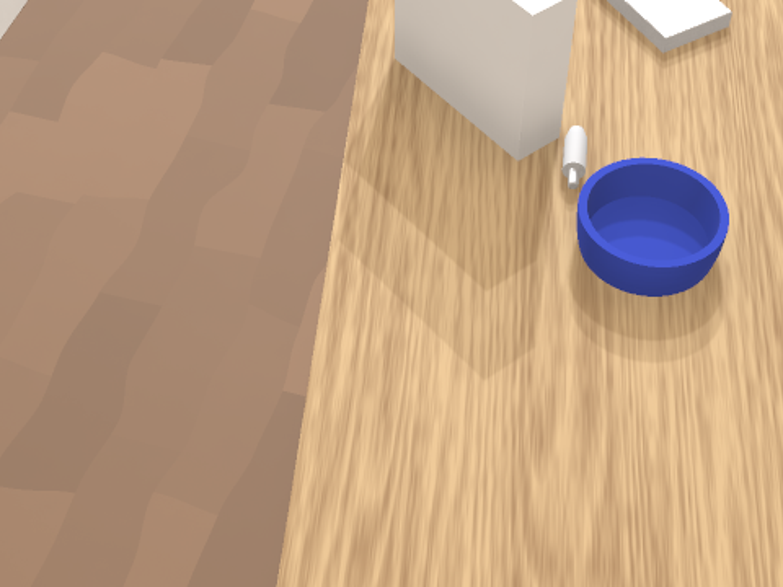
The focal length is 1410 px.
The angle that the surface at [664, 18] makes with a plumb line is 90 degrees.
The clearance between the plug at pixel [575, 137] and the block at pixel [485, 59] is 4 millimetres.
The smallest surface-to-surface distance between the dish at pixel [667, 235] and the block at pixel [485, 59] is 46 millimetres.
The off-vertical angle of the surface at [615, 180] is 4 degrees.
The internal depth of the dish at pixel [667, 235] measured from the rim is 20 millimetres.
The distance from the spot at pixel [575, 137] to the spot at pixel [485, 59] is 61 millimetres.
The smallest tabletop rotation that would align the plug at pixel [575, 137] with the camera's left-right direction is 82 degrees.
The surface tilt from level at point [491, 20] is 90 degrees.
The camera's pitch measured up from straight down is 40 degrees.
